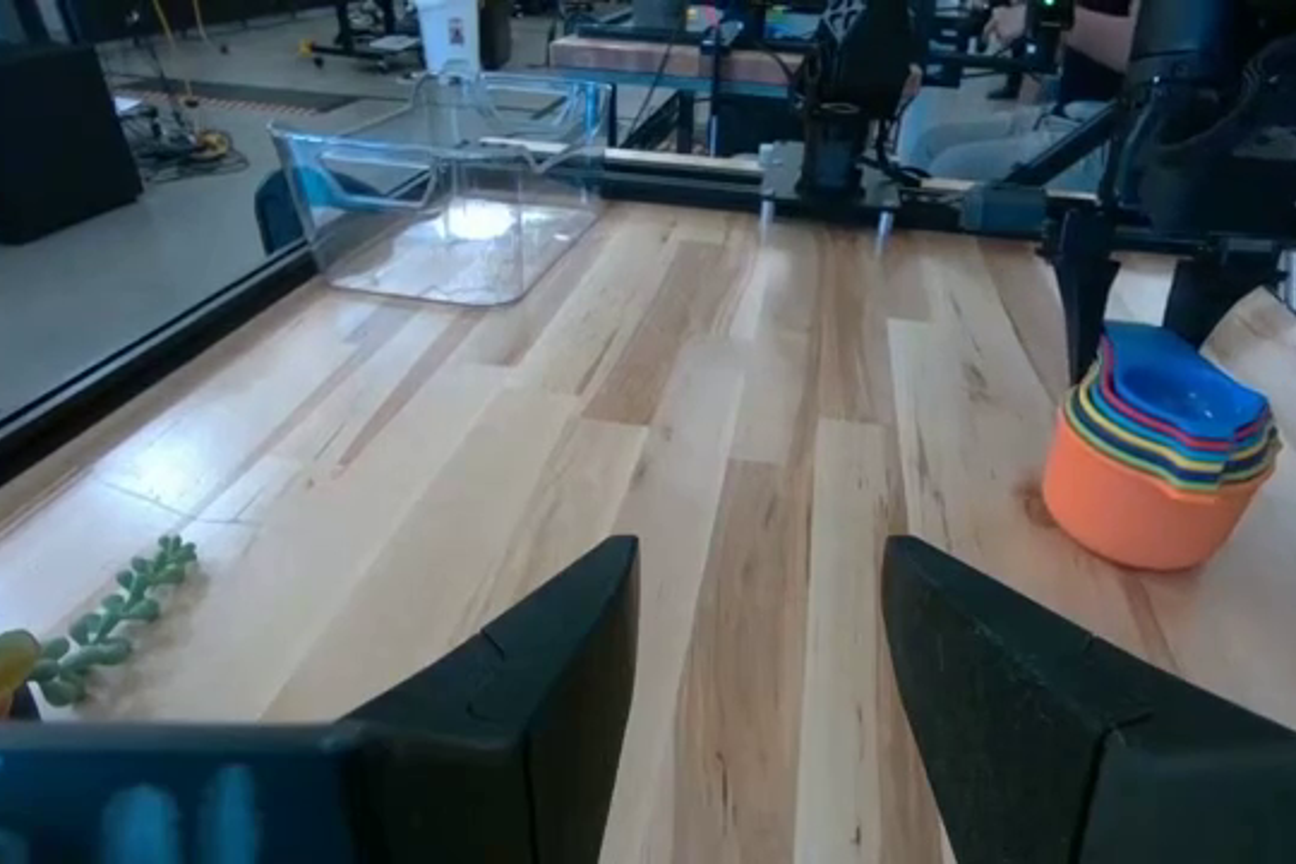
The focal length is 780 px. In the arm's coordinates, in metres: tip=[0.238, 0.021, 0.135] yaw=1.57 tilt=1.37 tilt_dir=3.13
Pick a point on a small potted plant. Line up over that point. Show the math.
Small potted plant: pixel (25, 649)
Going straight down, the gripper lands: below the image
Error right in the image: about -0.174 m
Error up in the image: about 0.049 m
Image right, in the arm's axes = (cos(yaw), sin(yaw)) = (cos(1.57), sin(1.57)) = (0.001, 1.000)
Image up, in the arm's axes = (-sin(yaw), cos(yaw)) = (-1.000, 0.001)
Move = error right * image right + error up * image up = -0.174 * (0.001, 1.000) + 0.049 * (-1.000, 0.001) = (-0.049, -0.174) m
Target = tip + move = (0.238, 0.021) + (-0.049, -0.174) = (0.189, -0.153) m
Length of the move = sqrt((-0.049)^2 + (-0.174)^2) = 0.181 m
Already lined up (within 0.02 m)? 0.181 >= 0.02, so no
